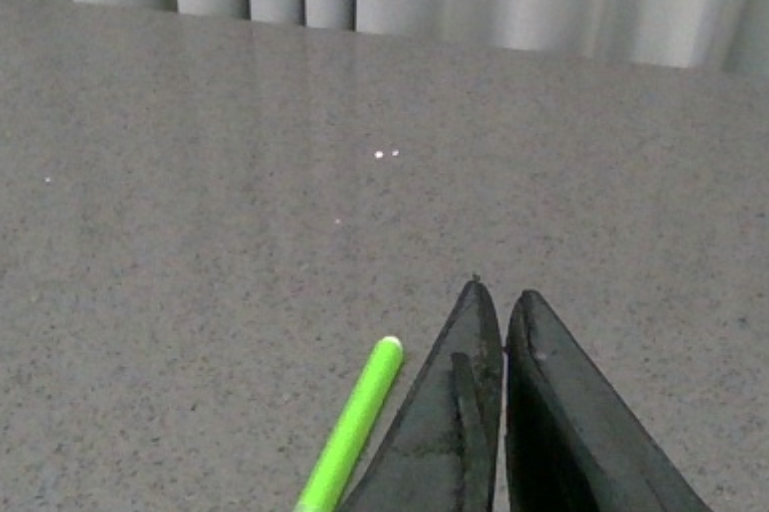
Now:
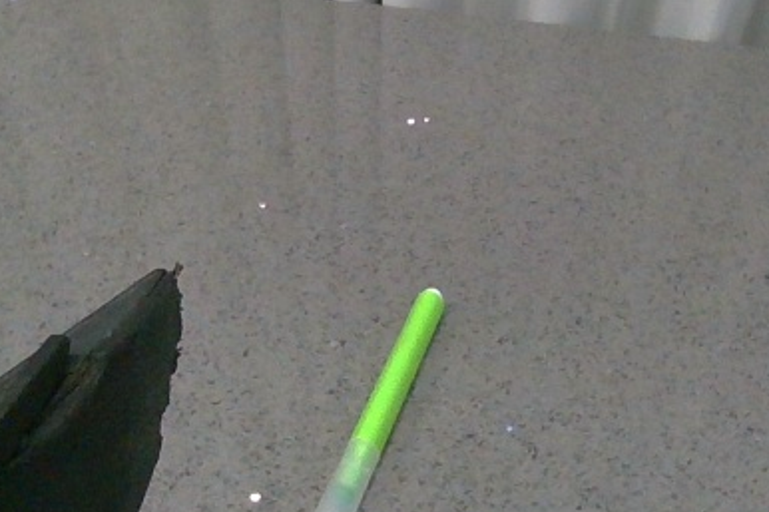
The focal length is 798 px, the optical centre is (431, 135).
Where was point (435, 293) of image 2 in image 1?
[393, 342]
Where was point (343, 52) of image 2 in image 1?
[313, 81]
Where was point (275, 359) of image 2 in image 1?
[224, 414]
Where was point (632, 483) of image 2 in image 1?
out of view
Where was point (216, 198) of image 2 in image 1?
[172, 237]
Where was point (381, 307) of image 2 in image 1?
[338, 356]
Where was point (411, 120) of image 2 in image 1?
[379, 153]
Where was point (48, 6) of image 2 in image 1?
[14, 33]
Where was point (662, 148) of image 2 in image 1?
[637, 181]
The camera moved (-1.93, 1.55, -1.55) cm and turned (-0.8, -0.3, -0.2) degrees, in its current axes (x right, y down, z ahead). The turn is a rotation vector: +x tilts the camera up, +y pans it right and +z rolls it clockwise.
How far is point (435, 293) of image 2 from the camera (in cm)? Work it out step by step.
In image 1: (393, 342)
Lens distortion: small
Without the rotation = (393, 342) rotated by (0.8, 0.3, 0.2) degrees = (397, 330)
Disparity in x = 397 - 435 = -38 px
Pixels from centre = 397 - 431 = -34 px
Depth = (focal length · move right - pixels from centre · move ahead) / disparity = (798 · (-1.93) - (-34) · (-1.55)) / (-38) = (-1540.14 - 52.7) / (-38) = -1592.84 / (-38) = 41.9 cm
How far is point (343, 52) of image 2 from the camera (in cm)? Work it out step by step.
In image 1: (313, 81)
Lens distortion: small
Without the rotation = (313, 81) rotated by (0.8, 0.3, 0.2) degrees = (317, 69)
Disparity in x = 317 - 343 = -26 px
Pixels from centre = 317 - 431 = -114 px
Depth = (focal length · move right - pixels from centre · move ahead) / disparity = (798 · (-1.93) - (-114) · (-1.55)) / (-26) = (-1540.14 - 176.7) / (-26) = -1716.84 / (-26) = 66.0 cm
